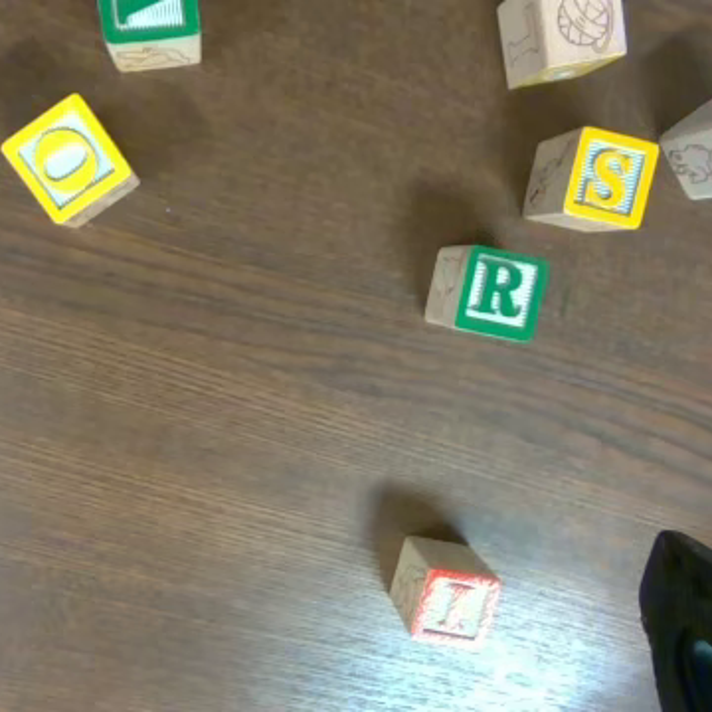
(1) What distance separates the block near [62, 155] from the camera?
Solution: 20.4 cm
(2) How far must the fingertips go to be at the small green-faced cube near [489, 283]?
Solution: 16.1 cm
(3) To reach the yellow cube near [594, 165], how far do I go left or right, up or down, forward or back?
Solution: right: 10.9 cm, up: 3.4 cm, forward: 16.1 cm
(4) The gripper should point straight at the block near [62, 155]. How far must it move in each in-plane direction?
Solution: left: 7.1 cm, up: 4.0 cm
